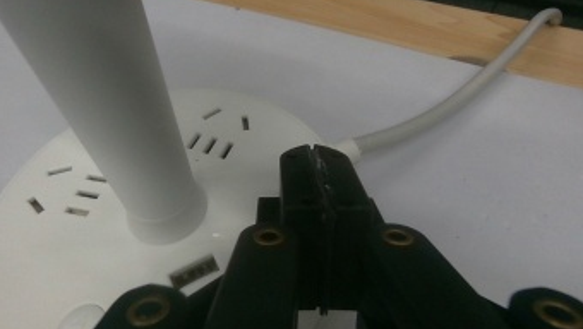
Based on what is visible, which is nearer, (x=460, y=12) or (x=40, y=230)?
(x=40, y=230)

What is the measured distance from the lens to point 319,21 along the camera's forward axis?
27.6 cm

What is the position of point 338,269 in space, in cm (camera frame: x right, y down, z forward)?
(0.9, 2.1, 7.4)

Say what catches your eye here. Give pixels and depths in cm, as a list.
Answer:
- wooden strip (426,23): 27.4 cm

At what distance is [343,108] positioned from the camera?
0.186 metres

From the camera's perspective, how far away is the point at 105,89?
0.219 feet

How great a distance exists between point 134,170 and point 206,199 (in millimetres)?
32

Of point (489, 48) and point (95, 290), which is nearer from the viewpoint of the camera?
point (95, 290)

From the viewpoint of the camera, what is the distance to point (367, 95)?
193 mm

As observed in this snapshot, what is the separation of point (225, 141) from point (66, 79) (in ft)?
0.227

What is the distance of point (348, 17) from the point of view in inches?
10.96

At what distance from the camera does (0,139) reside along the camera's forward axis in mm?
169

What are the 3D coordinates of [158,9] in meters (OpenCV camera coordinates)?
(-0.089, -0.104, 0.244)

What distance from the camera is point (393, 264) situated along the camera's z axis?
6.3cm

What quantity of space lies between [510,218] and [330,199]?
108 mm

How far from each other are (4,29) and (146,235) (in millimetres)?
216

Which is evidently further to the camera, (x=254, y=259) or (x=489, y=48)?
(x=489, y=48)

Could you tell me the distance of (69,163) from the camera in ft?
0.405
